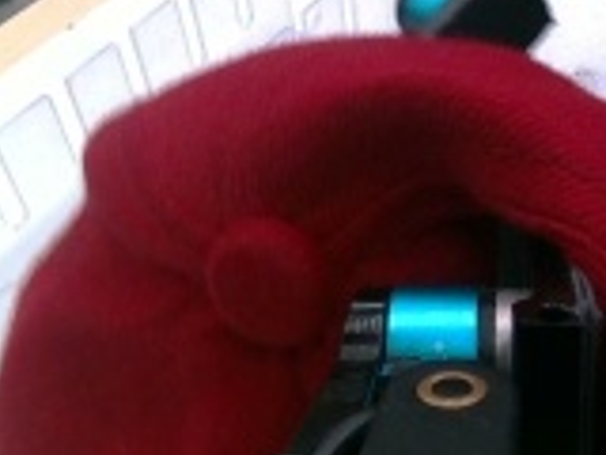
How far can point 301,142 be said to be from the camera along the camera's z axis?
4.22 inches

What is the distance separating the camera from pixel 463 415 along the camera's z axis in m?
0.068

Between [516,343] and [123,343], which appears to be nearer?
[516,343]

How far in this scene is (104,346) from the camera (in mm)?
131

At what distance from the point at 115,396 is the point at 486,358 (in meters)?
0.069

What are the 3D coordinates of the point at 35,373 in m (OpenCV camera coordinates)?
(-0.039, 0.022, 0.138)

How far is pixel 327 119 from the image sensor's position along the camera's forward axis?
10.4 centimetres

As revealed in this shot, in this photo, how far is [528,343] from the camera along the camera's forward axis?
0.263 feet

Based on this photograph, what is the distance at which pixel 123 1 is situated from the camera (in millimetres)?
540

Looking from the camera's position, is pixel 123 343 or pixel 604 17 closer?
pixel 123 343

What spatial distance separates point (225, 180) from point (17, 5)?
1914mm

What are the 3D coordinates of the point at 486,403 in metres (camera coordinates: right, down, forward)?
(0.016, 0.015, 0.069)

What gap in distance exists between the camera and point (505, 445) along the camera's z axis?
63 millimetres

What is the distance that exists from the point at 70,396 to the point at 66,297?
0.015m

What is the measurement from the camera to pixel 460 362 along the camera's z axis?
0.247 ft

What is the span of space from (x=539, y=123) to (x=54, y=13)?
0.515m

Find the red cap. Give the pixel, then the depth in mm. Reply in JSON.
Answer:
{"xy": [267, 278], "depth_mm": 111}
